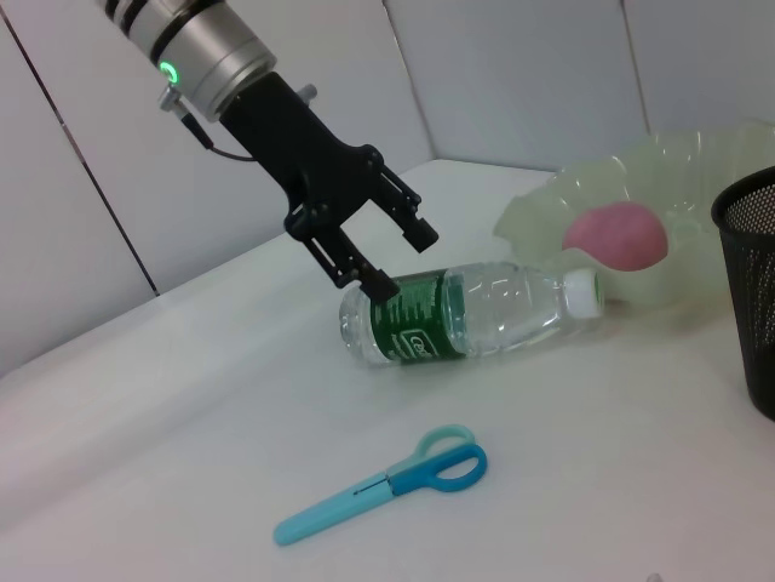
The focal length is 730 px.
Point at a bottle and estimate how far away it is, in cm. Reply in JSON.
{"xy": [477, 309], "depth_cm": 46.9}
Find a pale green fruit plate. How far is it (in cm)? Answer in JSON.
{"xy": [676, 172], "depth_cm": 58.2}
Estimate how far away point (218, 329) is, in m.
0.720
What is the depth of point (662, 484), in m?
0.347
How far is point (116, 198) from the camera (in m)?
0.863
